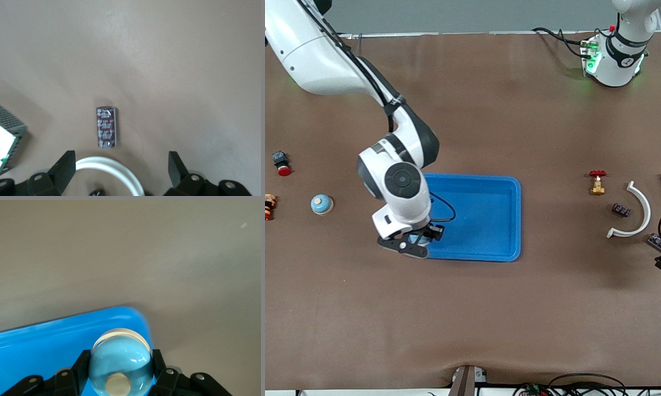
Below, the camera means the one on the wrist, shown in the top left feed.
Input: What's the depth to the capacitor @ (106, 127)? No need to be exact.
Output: Along the camera's viewing axis, the capacitor @ (106, 127) is 24 centimeters out.
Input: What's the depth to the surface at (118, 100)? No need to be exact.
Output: Along the camera's viewing axis, the surface at (118, 100) is 26 centimeters out.
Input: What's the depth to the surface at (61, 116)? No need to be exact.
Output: Along the camera's viewing axis, the surface at (61, 116) is 28 centimeters out.
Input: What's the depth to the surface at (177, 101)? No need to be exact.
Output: Along the camera's viewing axis, the surface at (177, 101) is 24 centimeters out.
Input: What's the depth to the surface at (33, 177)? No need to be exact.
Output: Along the camera's viewing axis, the surface at (33, 177) is 10 centimeters out.
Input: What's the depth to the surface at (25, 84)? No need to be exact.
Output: Along the camera's viewing axis, the surface at (25, 84) is 28 centimeters out.
